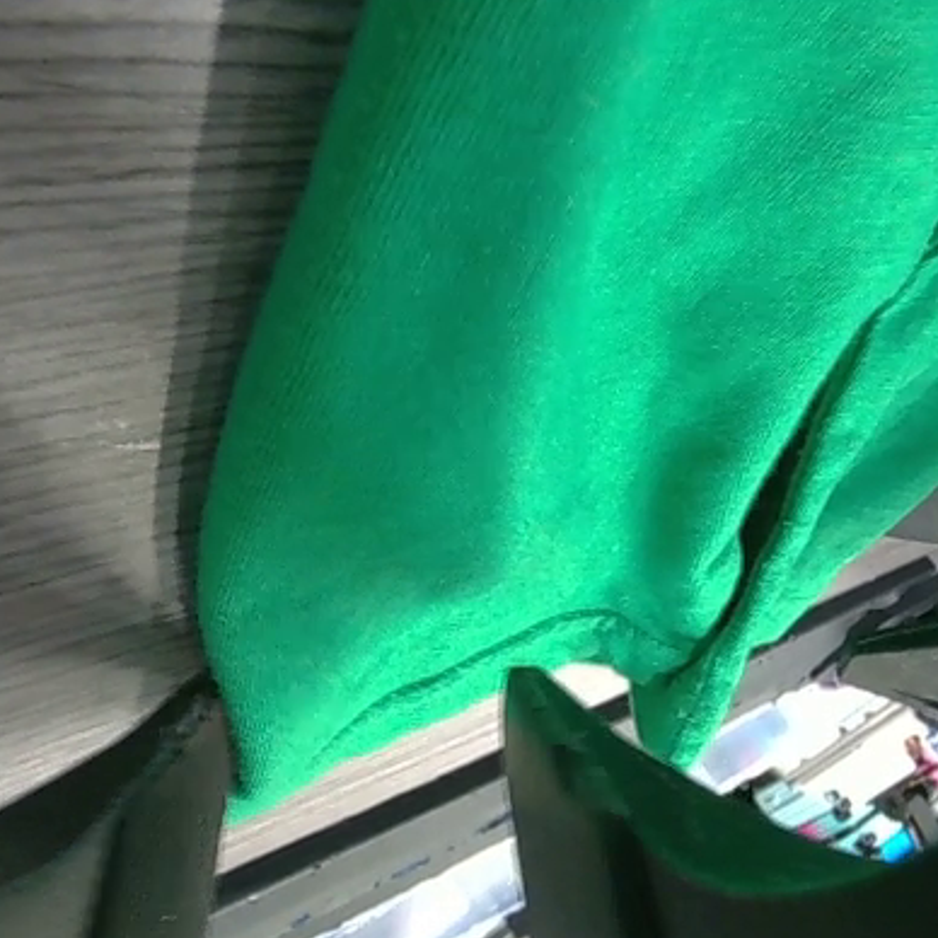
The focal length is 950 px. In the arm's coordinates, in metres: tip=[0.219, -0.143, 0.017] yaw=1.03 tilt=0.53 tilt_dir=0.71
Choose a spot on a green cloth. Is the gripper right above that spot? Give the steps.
Green cloth: at (663, 242)
Going straight down, the gripper lands at: (372, 665)
Error right in the image: about 0.037 m
Error up in the image: about 0.068 m
Image right, in the arm's axes = (cos(yaw), sin(yaw)) = (cos(1.03), sin(1.03)) = (0.515, 0.857)
Image up, in the arm's axes = (-sin(yaw), cos(yaw)) = (-0.857, 0.515)
Move = error right * image right + error up * image up = 0.037 * (0.515, 0.857) + 0.068 * (-0.857, 0.515) = (-0.039, 0.067) m
Target = tip + move = (0.219, -0.143) + (-0.039, 0.067) = (0.180, -0.076) m
Distance to move = sqrt((-0.039)^2 + 0.067^2) = 0.078 m
Lined up (within 0.02 m)? 0.078 >= 0.02, so no
